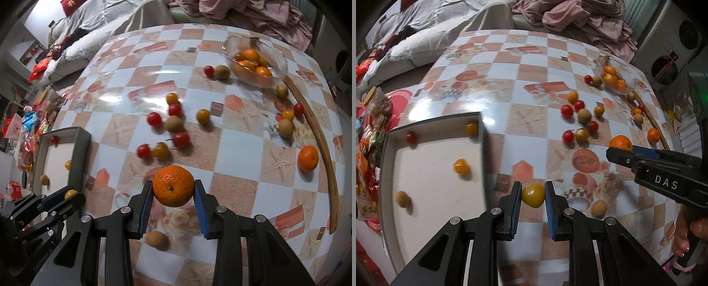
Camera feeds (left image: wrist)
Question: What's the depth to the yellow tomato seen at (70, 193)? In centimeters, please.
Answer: 12.4 cm.

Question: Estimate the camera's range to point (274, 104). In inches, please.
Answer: 6.8 in.

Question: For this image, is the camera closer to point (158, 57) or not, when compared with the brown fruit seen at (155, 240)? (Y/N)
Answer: N.

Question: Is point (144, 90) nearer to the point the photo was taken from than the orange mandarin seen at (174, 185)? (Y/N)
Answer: N.

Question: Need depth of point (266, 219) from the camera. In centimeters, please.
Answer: 6.1 cm.

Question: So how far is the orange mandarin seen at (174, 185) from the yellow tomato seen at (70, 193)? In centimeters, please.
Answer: 13.0 cm.

